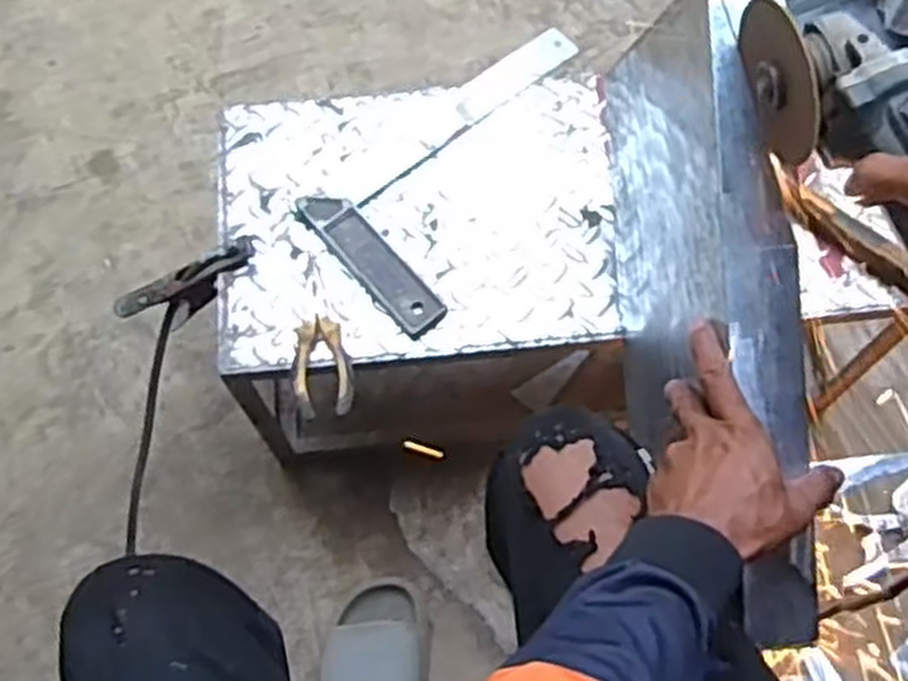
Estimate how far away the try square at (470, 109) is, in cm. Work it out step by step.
Edges: (307, 228), (575, 46)
Real size across the view: about 32.4 cm
Size in pixels = sqrt((575 - 307)^2 + (228 - 46)^2) = 324 px
Focal length: about 930 px
Depth = focal length * real size / size in pixels = 930 * 32.4 / 324 = 93.0 cm
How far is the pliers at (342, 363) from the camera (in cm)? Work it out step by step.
Edges: (305, 320), (313, 419)
Real size across the view: about 8.9 cm
Size in pixels = sqrt((313 - 305)^2 + (419 - 320)^2) = 99 px
Depth = focal length * real size / size in pixels = 930 * 8.9 / 99 = 83.6 cm
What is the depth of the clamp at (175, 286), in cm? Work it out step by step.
Edges: (117, 316), (253, 246)
Real size across the view: about 15.1 cm
Size in pixels = sqrt((253 - 117)^2 + (316 - 246)^2) = 153 px
Depth = focal length * real size / size in pixels = 930 * 15.1 / 153 = 91.8 cm
